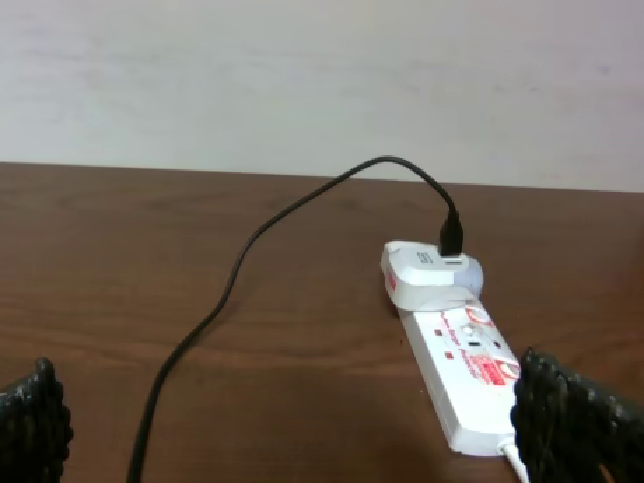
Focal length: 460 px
real distance the spot at pixel 487,128 to the spot at pixel 212,244 (centimetres): 39.6
distance from the spot at pixel 332,88 to the spot at pixel 38,151 (centimetres): 39.2
farther-by the spot at pixel 38,151 vs the spot at pixel 637,270 (centimetres): 9.3
